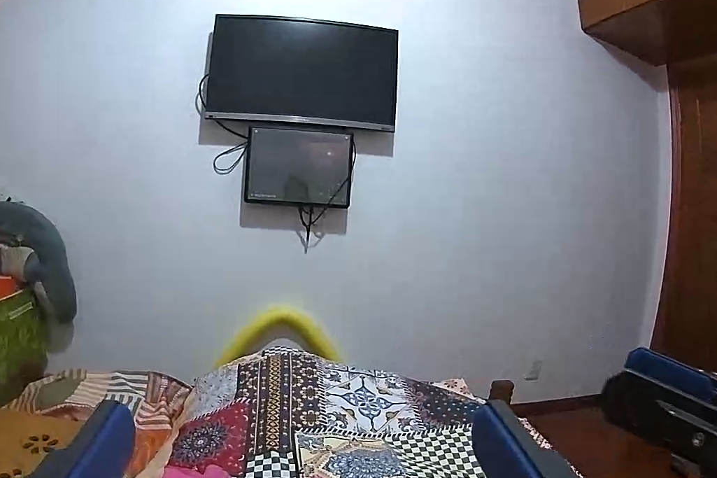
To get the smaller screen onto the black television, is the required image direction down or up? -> up
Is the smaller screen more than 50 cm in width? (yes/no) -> no
